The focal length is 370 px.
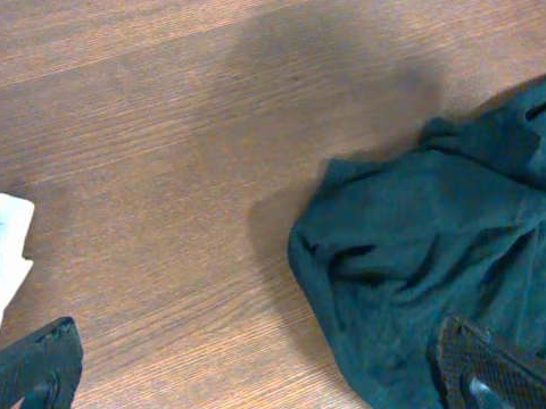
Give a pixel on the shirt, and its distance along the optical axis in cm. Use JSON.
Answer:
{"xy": [444, 238], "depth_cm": 34.4}

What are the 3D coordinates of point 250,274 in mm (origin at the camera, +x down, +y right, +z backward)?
(61, -19, -320)

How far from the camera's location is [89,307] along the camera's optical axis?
0.984 ft

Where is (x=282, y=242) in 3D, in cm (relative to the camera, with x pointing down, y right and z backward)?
(3.4, 0.8, -32.9)

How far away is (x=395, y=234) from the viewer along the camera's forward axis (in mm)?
338

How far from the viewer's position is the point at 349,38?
0.384m

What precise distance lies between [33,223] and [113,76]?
0.153m

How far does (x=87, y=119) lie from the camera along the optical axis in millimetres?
336

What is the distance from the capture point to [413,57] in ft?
1.267

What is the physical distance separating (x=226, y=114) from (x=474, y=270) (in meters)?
0.271

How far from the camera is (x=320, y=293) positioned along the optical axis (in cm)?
31.9

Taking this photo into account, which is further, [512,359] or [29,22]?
[29,22]

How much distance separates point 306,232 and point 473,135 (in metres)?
0.187

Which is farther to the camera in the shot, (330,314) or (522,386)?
(330,314)

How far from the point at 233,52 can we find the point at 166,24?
0.242ft

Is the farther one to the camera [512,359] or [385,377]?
[385,377]

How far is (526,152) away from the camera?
13.84 inches

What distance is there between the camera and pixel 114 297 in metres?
0.304
